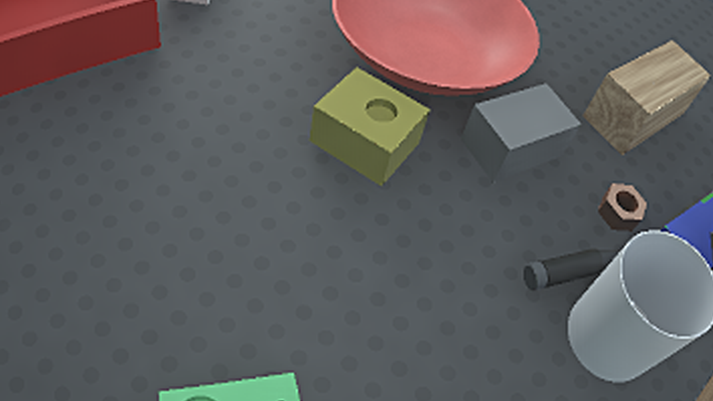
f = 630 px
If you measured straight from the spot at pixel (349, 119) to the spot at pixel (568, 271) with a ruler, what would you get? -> 18.3 cm.
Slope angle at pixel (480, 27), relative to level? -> 37°.
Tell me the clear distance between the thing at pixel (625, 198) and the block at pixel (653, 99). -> 4.7 cm.
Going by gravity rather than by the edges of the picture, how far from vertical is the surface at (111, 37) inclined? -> 0°.
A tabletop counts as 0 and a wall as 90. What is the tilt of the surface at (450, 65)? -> 0°.
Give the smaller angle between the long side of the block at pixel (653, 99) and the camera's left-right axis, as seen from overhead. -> 36°.
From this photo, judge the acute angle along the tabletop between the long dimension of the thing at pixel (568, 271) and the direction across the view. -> 16°.
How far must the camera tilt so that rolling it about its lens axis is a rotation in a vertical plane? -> 54°.
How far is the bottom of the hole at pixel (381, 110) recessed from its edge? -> 0.7 cm.
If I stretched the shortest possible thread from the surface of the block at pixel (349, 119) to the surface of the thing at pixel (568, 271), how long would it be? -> 11.6 cm.
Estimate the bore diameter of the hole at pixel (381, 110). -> 2.3 cm.
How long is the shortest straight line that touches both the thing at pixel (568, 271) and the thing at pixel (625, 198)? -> 2.3 cm.
